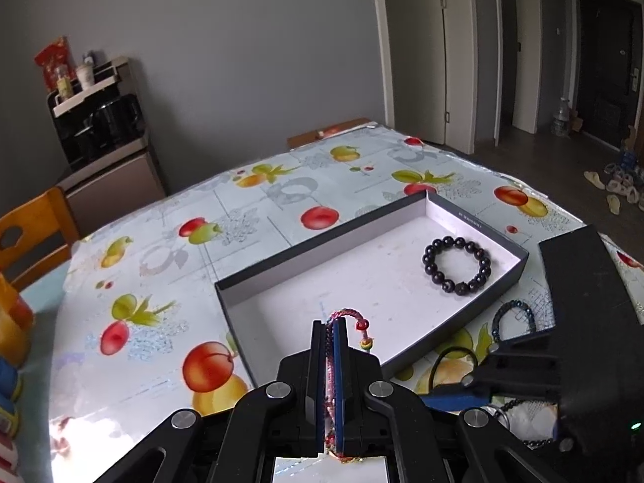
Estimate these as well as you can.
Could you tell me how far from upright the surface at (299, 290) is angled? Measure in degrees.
about 89°
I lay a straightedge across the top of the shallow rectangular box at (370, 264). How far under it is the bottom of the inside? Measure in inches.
about 1.4 inches
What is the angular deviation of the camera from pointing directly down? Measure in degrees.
about 52°
